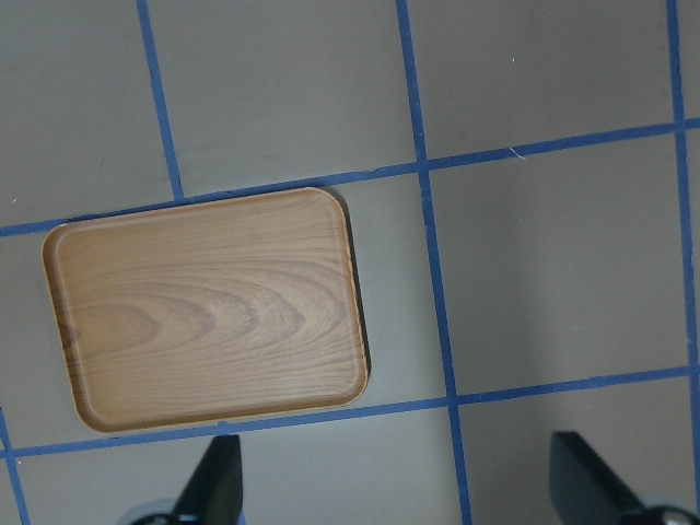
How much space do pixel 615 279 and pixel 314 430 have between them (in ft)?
1.118

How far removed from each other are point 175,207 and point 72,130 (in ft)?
0.414

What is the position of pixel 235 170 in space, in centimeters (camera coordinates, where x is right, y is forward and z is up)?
(-11.6, 50.2, 9.3)

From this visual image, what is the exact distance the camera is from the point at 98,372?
0.535m

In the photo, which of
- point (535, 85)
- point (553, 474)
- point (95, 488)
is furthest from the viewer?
point (95, 488)

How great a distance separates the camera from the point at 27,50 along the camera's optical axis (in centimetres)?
49.5

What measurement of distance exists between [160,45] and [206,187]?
0.141 meters

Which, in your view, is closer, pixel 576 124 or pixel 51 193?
pixel 576 124

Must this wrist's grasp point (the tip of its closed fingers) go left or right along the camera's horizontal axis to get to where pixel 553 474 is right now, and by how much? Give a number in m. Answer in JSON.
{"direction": "right", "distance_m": 0.045}

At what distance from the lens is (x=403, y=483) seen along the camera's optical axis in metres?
0.539

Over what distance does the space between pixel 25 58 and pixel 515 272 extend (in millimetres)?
527

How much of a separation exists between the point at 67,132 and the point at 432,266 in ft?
1.270

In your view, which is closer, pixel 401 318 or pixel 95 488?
pixel 401 318

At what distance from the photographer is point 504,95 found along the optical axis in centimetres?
48.1

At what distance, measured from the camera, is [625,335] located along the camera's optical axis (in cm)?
50.6

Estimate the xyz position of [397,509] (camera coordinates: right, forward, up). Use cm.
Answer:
(4.8, 54.3, -26.2)

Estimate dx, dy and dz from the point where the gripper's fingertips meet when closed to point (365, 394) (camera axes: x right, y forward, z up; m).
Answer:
(0.001, 0.366, -0.077)

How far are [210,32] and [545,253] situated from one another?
38.8cm

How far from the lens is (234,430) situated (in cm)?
53.9

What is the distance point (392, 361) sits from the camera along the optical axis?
1.709ft

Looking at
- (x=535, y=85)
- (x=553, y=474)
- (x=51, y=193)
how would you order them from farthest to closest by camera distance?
(x=51, y=193), (x=535, y=85), (x=553, y=474)

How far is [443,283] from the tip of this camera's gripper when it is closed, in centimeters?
35.8

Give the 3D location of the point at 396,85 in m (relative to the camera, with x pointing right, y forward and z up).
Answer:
(0.042, 0.484, 0.170)

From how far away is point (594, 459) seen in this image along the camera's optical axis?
12.7 cm

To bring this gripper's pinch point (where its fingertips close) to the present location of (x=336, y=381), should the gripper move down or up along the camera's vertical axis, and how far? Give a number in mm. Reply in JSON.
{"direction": "down", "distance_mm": 63}

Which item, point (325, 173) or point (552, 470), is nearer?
point (552, 470)

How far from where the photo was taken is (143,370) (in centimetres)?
53.3
